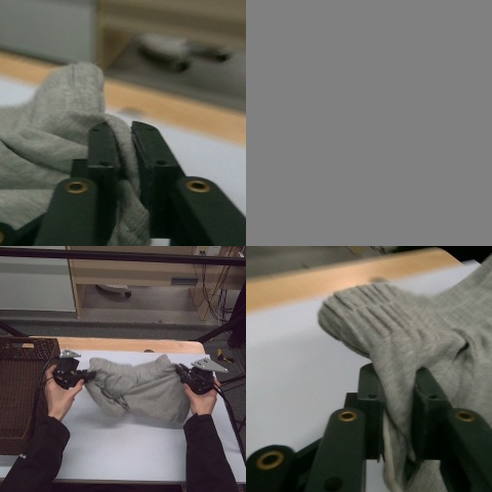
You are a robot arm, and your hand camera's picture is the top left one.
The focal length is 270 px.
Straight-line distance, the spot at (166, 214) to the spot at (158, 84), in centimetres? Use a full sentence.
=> As the crow flies, the spot at (166, 214) to the spot at (158, 84) is 154.4 cm.
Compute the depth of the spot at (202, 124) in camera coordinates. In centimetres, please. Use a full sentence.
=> Relative to the camera, the spot at (202, 124) sits at a depth of 37.9 cm.
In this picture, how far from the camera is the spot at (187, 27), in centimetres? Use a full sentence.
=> The spot at (187, 27) sits 131.3 cm from the camera.
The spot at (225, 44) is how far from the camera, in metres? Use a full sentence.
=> Measured from the camera, the spot at (225, 44) is 1.299 m away.
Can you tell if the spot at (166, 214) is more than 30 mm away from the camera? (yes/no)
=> Yes
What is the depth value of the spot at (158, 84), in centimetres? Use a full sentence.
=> The spot at (158, 84) is at a depth of 159.2 cm.
